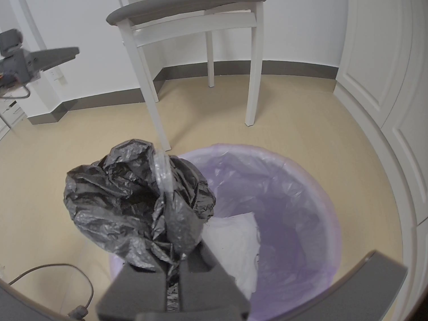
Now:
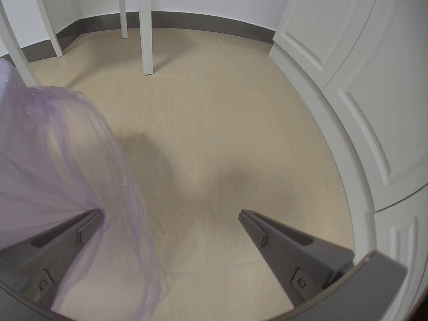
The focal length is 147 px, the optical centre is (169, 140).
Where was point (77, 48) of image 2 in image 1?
[170, 95]
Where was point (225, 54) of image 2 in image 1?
[301, 99]
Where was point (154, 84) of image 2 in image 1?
[258, 135]
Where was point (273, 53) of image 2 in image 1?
[337, 92]
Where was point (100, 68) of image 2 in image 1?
[205, 118]
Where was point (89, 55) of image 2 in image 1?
[187, 104]
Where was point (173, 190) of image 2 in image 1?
hidden
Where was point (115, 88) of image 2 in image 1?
[227, 138]
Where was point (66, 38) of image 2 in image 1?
[157, 85]
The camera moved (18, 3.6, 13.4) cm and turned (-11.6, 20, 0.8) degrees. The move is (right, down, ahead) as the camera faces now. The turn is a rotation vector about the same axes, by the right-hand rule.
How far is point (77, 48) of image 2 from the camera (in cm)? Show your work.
Same point in image 1: (170, 95)
Lens distortion: too large to triangulate
Depth by eye ≈ 56.5 cm
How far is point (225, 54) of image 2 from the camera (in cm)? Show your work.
Same point in image 1: (301, 99)
Lens distortion: too large to triangulate
Depth by eye ≈ 55.0 cm
